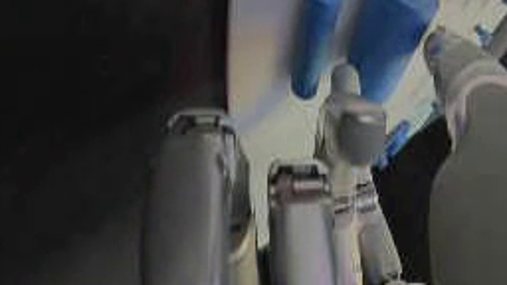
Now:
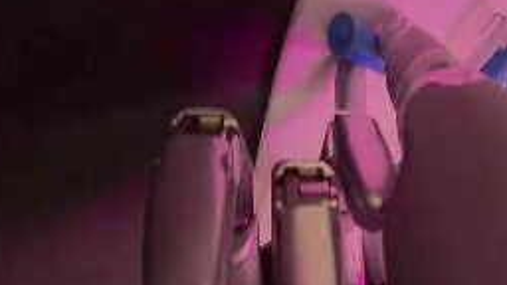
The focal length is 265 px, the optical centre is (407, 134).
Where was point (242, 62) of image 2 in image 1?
[191, 67]
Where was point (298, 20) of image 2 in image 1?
[235, 15]
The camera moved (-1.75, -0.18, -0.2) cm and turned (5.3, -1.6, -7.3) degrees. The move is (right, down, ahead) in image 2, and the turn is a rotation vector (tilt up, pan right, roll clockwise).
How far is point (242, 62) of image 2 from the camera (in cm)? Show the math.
Same point in image 1: (191, 67)
Lens distortion: too large to triangulate
Depth: about 9.5 cm
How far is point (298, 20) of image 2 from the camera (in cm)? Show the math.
Same point in image 1: (235, 15)
Lens distortion: too large to triangulate
Depth: about 9.3 cm
